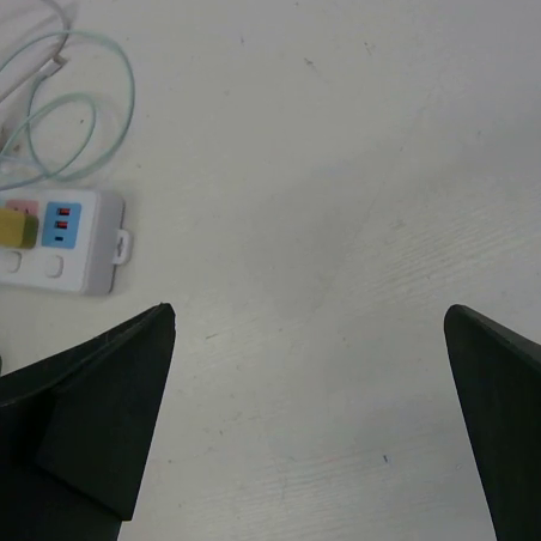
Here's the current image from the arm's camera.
Is the white strip seen at (72,268) left or right of the gripper, and by how much in centimetres?
Answer: 17.3cm to the left
How far is it, along the gripper's heading, from the fingertips to the white strip seen at (72,268) in centimetres?
Answer: around 13.0cm
